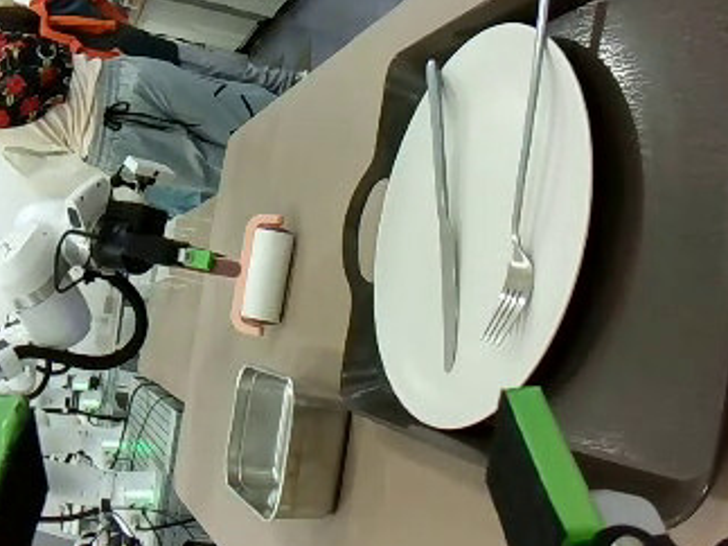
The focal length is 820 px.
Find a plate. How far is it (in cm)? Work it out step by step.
Location: (485, 77)
Opposite edges: (450, 427), (517, 26)
Apparent size = √((517 - 450)² + (427 - 26)²) = 407 px
True size ≈ 25.0 cm
Depth = focal length × true size / apparent size = 820 × 25.0 / 407 = 50.4 cm
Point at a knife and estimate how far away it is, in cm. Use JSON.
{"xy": [433, 77], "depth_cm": 57.7}
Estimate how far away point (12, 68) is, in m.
1.844
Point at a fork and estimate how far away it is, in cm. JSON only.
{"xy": [515, 296], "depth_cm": 45.3}
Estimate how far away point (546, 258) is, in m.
0.426
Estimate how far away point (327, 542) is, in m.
0.656
